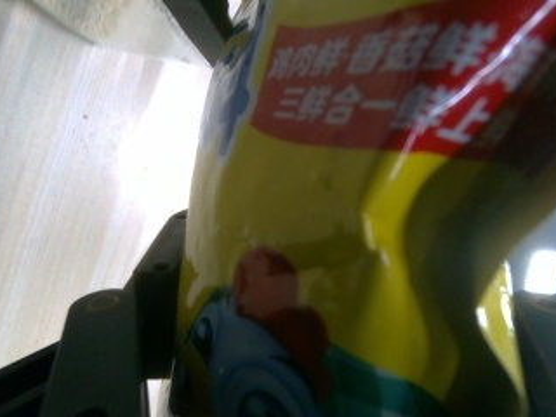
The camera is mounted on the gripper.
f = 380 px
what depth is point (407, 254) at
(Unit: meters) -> roughly 0.053 m
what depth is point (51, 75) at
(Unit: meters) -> roughly 0.152 m
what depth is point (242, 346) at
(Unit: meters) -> roughly 0.060 m
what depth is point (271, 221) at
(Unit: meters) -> roughly 0.058 m
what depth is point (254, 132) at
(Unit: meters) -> roughly 0.061 m
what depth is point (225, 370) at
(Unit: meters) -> roughly 0.062 m
